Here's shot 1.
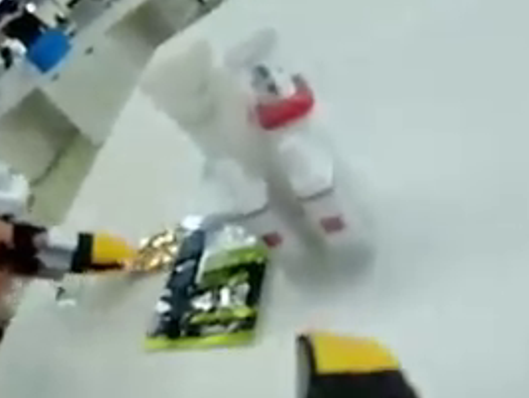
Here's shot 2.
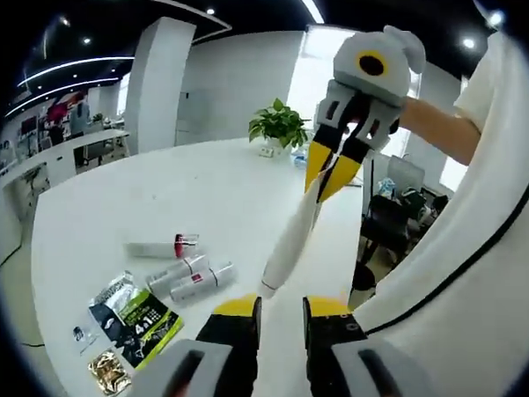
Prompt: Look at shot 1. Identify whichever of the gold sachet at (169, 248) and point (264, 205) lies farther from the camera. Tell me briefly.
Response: The gold sachet at (169, 248), I'd say.

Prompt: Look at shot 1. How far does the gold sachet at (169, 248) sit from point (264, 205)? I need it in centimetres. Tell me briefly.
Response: approx 20 cm

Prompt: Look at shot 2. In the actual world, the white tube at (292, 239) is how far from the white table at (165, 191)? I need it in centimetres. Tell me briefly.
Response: 53 cm

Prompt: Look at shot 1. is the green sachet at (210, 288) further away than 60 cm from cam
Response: no

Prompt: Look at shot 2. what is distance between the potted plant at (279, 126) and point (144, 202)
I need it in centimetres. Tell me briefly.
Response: Roughly 86 cm.

